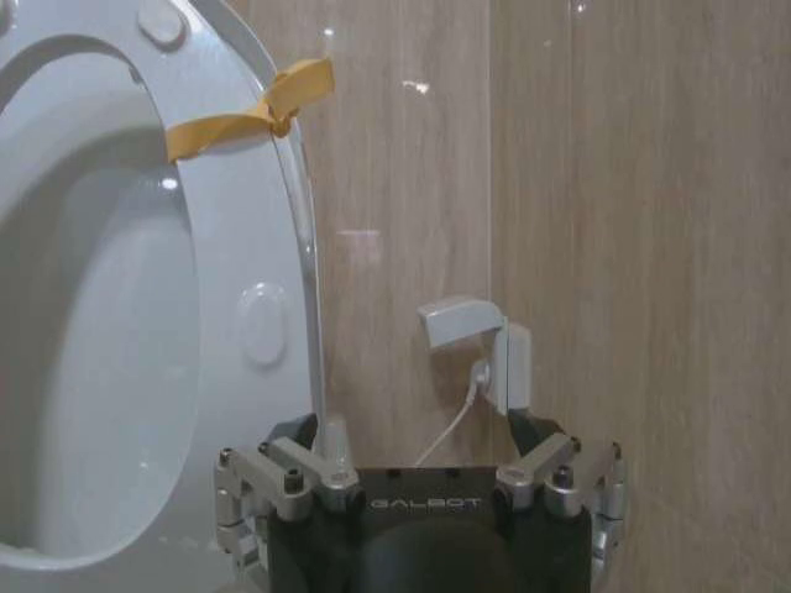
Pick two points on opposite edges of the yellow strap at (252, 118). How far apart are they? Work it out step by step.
True size ≈ 13.4 cm
Edges: (170, 161), (333, 77)
Apparent size = √((333 − 170)² + (161 − 77)²) = 183 px
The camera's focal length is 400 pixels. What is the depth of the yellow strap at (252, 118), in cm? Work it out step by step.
Depth = focal length × true size / apparent size = 400 × 13.4 / 183 = 29.3 cm
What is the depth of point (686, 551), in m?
0.359
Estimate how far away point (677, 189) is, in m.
0.371
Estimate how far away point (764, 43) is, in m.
0.298
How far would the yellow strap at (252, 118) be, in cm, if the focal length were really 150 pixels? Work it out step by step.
Depth = focal length × true size / apparent size = 150 × 13.4 / 183 = 11.0 cm
